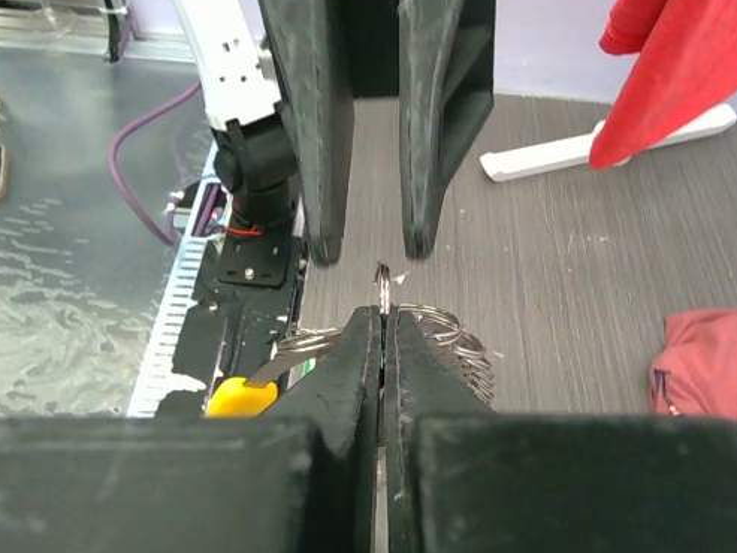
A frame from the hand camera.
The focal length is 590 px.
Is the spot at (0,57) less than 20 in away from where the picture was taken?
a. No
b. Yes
a

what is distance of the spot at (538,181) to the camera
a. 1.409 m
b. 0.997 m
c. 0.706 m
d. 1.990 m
c

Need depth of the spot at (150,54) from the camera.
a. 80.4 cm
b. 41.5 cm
a

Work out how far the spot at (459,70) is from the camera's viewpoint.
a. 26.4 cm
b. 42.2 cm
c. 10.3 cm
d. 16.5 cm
d

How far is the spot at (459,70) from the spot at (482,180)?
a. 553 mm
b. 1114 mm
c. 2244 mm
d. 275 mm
a

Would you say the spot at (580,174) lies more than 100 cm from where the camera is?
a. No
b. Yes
a

